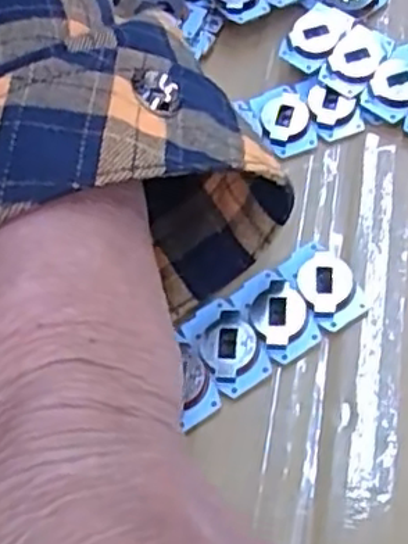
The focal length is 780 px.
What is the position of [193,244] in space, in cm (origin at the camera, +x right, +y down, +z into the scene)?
(-0.3, -0.9, 25.4)

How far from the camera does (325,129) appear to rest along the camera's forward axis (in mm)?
275

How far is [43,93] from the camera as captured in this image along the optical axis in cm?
18.6

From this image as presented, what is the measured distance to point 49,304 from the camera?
163 mm

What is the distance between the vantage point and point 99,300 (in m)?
0.172

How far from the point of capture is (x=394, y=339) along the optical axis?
24.0 centimetres

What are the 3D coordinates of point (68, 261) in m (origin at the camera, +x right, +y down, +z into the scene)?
(-0.029, -0.003, 0.170)

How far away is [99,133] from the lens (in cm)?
18.3

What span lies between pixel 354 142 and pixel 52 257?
143 millimetres

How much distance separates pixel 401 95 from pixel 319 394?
11.0cm

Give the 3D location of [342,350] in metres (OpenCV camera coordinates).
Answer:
(0.042, 0.024, 0.241)

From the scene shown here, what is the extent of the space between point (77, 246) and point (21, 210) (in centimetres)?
1.4

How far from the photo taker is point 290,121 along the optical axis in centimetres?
27.5

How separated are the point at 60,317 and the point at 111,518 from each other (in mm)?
46

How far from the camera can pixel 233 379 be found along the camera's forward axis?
23.6 centimetres

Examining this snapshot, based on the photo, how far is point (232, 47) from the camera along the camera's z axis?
29.9 centimetres
